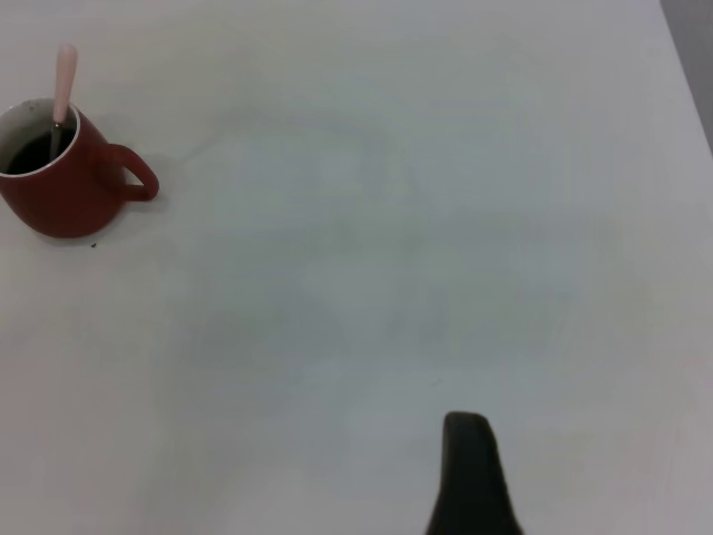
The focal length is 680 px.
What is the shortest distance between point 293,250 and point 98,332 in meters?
0.168

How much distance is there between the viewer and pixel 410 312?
1.756ft

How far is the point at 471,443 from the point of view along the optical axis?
0.362ft

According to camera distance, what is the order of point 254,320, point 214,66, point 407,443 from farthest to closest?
point 214,66 → point 254,320 → point 407,443

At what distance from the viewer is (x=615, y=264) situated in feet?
1.796

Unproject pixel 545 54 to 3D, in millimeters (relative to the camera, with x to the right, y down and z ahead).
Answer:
(191, -215, 669)

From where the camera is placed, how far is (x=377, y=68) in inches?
26.45

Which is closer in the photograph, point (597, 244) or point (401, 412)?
point (401, 412)

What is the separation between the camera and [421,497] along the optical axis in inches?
18.25

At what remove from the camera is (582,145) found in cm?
61.0

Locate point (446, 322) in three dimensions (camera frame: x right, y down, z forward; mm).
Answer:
(75, 39, 529)

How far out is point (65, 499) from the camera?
1.561 ft

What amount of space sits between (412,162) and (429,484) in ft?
0.931

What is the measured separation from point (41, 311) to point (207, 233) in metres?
0.146

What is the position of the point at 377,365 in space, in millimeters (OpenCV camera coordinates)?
(20, 70, 514)

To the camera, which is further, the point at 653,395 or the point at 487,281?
the point at 487,281

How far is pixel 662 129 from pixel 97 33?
1.865ft

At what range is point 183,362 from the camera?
52.4 cm

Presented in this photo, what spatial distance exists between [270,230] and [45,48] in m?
0.343

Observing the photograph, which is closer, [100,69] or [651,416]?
[651,416]

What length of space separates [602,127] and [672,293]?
17.3cm

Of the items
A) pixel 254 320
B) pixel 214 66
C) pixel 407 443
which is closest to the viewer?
pixel 407 443

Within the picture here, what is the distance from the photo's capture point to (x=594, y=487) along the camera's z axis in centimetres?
46.1
